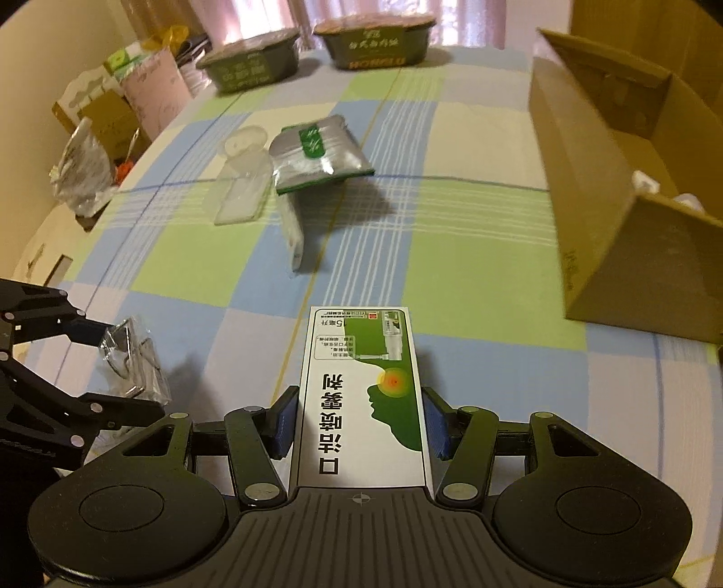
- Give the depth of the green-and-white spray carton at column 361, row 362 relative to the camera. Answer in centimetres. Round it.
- ~15 centimetres
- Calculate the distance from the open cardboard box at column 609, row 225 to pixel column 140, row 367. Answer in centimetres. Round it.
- ~30 centimetres
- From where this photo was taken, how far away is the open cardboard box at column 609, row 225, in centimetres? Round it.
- ~15 centimetres
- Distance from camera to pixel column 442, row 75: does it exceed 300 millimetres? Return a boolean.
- true
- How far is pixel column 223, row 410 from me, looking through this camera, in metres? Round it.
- ~0.23 metres
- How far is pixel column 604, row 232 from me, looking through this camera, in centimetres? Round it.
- ~16 centimetres
